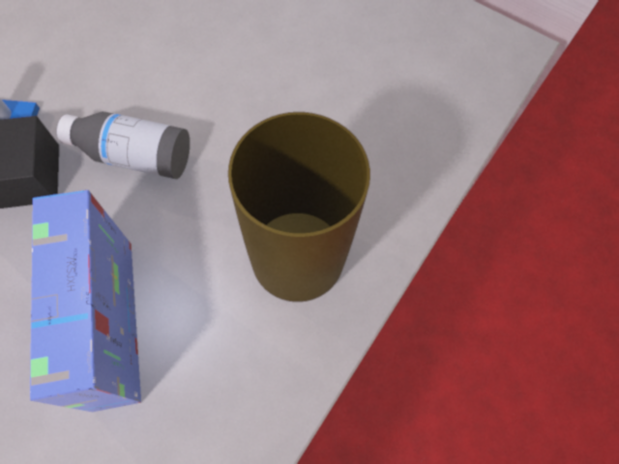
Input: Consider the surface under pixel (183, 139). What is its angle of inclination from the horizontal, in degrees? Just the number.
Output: 90
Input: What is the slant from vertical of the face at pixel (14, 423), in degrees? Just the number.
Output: 90
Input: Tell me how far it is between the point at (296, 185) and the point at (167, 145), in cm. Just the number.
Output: 13.5
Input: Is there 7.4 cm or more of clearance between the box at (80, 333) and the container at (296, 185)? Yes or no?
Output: Yes
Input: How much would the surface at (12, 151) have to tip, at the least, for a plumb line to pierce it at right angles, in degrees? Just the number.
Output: 0
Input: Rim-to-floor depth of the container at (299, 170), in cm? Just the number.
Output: 16.4
